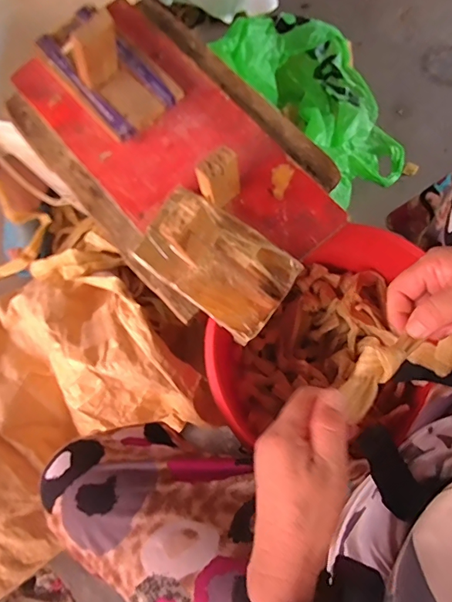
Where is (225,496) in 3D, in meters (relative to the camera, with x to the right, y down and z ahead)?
(-0.001, 0.183, 0.422)

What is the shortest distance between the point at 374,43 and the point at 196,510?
1029mm

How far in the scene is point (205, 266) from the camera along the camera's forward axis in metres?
0.41

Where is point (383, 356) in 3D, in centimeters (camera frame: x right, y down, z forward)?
(11.4, 4.0, 31.8)

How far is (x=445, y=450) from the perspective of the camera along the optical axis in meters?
0.36

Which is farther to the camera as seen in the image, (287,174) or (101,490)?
(287,174)

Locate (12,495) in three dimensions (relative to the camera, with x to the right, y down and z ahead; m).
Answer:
(-0.324, 0.294, 0.681)

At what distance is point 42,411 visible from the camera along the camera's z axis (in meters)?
0.75

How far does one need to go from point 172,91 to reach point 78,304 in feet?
1.36

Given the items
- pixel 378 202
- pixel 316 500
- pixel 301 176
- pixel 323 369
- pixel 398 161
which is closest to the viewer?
pixel 316 500

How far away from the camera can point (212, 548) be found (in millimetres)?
389

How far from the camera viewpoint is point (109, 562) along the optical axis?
1.283 feet

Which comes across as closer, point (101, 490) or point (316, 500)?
point (316, 500)

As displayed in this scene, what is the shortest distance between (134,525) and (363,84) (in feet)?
2.85

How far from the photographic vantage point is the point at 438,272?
330 millimetres

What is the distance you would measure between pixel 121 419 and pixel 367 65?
0.89 metres

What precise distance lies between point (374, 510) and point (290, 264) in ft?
0.72

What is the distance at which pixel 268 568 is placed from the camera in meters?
0.28

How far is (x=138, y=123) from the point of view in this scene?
1.482ft

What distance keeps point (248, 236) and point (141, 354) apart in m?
0.30

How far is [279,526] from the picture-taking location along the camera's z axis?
0.28 m

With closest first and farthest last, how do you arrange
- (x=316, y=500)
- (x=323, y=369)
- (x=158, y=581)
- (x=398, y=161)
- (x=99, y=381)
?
(x=316, y=500) < (x=158, y=581) < (x=323, y=369) < (x=99, y=381) < (x=398, y=161)

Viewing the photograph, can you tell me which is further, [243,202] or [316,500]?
[243,202]
